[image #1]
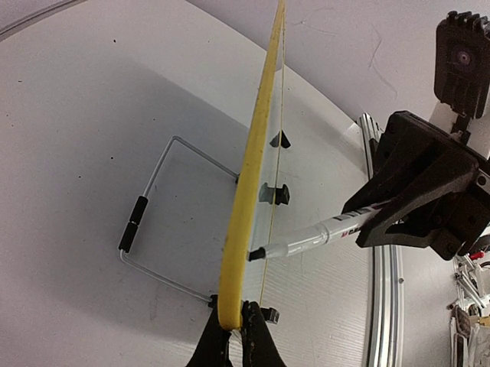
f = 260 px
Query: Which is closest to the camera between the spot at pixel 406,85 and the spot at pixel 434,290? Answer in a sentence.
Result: Measured from the camera, the closer of the spot at pixel 406,85 and the spot at pixel 434,290 is the spot at pixel 434,290.
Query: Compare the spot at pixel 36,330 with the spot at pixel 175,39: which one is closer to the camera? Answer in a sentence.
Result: Between the spot at pixel 36,330 and the spot at pixel 175,39, the one more in the foreground is the spot at pixel 36,330.
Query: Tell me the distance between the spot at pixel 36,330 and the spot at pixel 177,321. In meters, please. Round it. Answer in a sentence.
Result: Going straight from the spot at pixel 36,330 to the spot at pixel 177,321 covers 0.13 m.
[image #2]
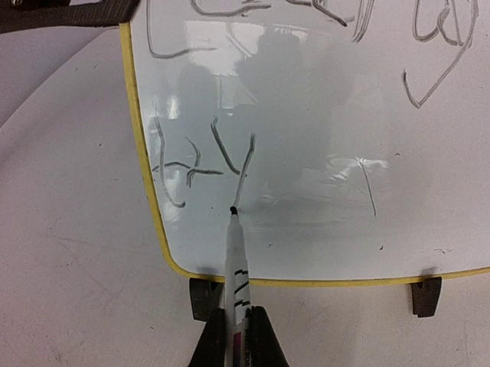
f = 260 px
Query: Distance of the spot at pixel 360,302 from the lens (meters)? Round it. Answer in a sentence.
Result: Looking through the camera, the spot at pixel 360,302 is about 0.16 m away.
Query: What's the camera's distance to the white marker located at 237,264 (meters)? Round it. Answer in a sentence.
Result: The depth of the white marker located at 237,264 is 0.11 m.
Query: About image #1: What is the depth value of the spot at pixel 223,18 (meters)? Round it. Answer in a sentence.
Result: The spot at pixel 223,18 is at a depth of 0.58 m.
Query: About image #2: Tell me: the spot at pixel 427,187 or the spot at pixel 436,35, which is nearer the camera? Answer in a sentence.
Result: Comparing the spot at pixel 427,187 and the spot at pixel 436,35, the smaller distance from the camera belongs to the spot at pixel 436,35.
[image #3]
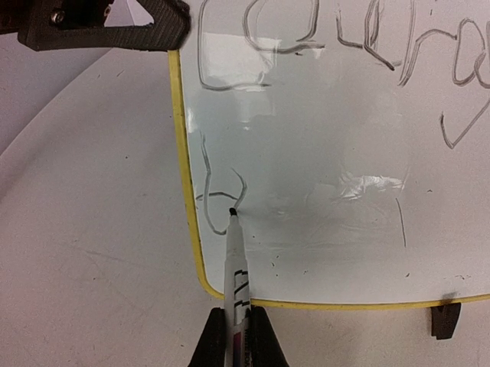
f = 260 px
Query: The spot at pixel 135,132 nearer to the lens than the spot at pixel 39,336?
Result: nope
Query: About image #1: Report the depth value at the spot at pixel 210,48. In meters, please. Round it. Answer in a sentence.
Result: The z-distance from the camera to the spot at pixel 210,48 is 0.47 m.
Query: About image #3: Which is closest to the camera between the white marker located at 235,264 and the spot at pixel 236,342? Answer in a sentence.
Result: Looking at the white marker located at 235,264 and the spot at pixel 236,342, the camera sits closer to the spot at pixel 236,342.
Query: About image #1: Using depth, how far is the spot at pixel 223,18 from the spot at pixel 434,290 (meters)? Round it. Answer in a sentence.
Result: From the spot at pixel 223,18 to the spot at pixel 434,290 it is 0.88 m.
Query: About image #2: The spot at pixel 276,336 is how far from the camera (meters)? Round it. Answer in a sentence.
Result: The spot at pixel 276,336 is at a depth of 0.16 m.
